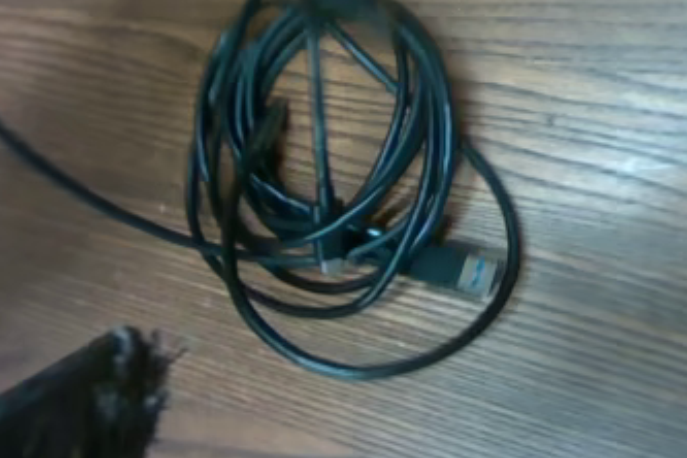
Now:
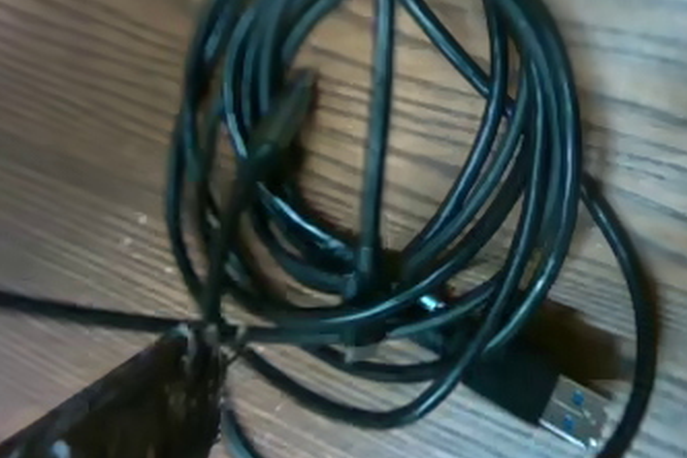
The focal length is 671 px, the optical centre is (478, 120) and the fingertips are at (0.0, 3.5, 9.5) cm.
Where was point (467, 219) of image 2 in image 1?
[389, 168]
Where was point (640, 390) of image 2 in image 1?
[512, 267]
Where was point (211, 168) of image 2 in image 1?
[215, 162]
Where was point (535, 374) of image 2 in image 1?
[448, 258]
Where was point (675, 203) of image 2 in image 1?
[523, 143]
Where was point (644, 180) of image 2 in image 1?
[502, 131]
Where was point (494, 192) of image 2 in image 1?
[406, 150]
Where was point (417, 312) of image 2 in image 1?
[365, 238]
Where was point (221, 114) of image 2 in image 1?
[222, 131]
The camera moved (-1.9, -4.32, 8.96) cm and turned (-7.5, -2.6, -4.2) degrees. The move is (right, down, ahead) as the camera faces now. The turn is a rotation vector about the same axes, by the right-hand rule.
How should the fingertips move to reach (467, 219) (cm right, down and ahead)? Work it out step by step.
Match in image 1: (389, 168)
Lens distortion: small
Corrected for the turn = (389, 168) rotated by (7.5, 2.6, 4.2) degrees = (420, 75)
Disparity in y = 75 - 219 = -144 px
Pixels from centre = 75 - 120 = -45 px
Depth = (focal length * move down - pixels from centre * move ahead) / disparity = (671 * (-4.32) - (-45) * 8.96) / (-144) = (-2898.72 - (-403.2)) / (-144) = -2495.52 / (-144) = 17.3 cm
Right of the camera = (x - centre x) * depth / focal length = (467 - 478) * 17.3 / 671 = -0.3 cm
Down from the camera = (y - centre y) * depth / focal length = (219 - 120) * 17.3 / 671 = 2.6 cm
Offset = (right, down, depth) - fingertips = (-0.3, 2.6, 17.3) - (0.0, 3.5, 9.5) = (-0.3, -0.9, 7.8) cm
Would the fingertips close on that exact spot? no
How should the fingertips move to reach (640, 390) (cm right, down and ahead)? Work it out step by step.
Match in image 1: (512, 267)
Lens distortion: small
Corrected for the turn = (512, 267) rotated by (7.5, 2.6, 4.2) degrees = (534, 181)
Disparity in y = 181 - 390 = -209 px
Pixels from centre = 181 - 120 = 61 px
Depth = (focal length * move down - pixels from centre * move ahead) / disparity = (671 * (-4.32) - 61 * 8.96) / (-209) = (-2898.72 - 546.56) / (-209) = -3445.28 / (-209) = 16.5 cm
Right of the camera = (x - centre x) * depth / focal length = (640 - 478) * 16.5 / 671 = 4.0 cm
Down from the camera = (y - centre y) * depth / focal length = (390 - 120) * 16.5 / 671 = 6.6 cm
Offset = (right, down, depth) - fingertips = (4.0, 6.6, 16.5) - (0.0, 3.5, 9.5) = (4.0, 3.1, 7.0) cm
Would the fingertips close on that exact spot? no
